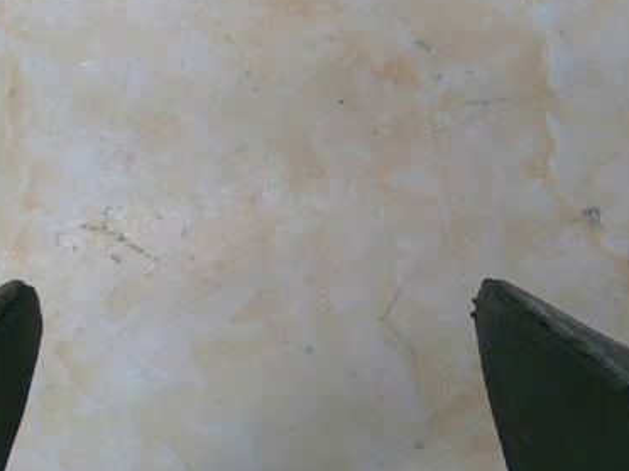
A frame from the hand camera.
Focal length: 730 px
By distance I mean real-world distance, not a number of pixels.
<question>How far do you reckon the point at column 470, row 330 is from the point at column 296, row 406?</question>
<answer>2.6 in</answer>
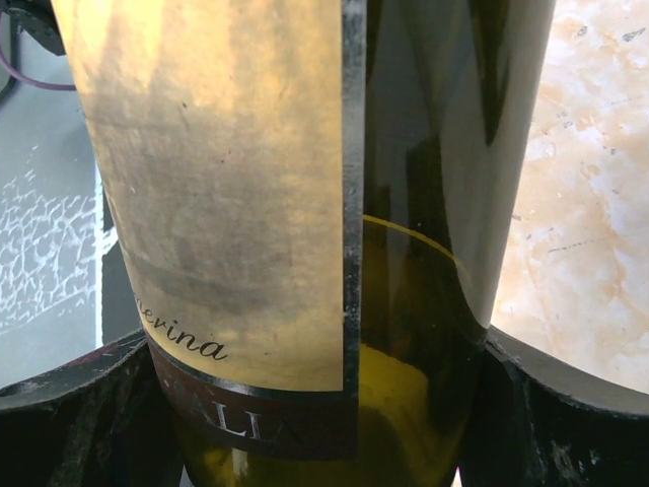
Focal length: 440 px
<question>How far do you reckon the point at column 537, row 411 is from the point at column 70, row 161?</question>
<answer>22.1 in</answer>
